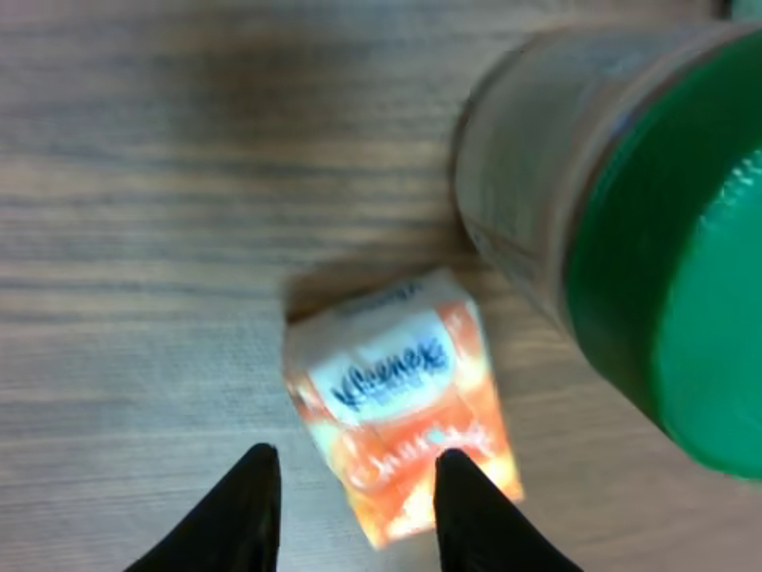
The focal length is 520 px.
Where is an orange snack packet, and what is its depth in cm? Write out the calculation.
Location: (388, 371)
Edges: (315, 440), (492, 379)
Size in the image = sqrt((492 - 315)^2 + (440 - 379)^2) = 187 px
Physical size ≈ 4.9 cm
Depth = focal length * physical size / size in the image = 520 * 4.9 / 187 = 13.6 cm
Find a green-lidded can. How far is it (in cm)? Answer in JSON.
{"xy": [665, 167], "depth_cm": 6.8}
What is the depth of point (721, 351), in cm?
6.8
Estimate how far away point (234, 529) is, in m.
0.065
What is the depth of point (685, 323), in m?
0.065
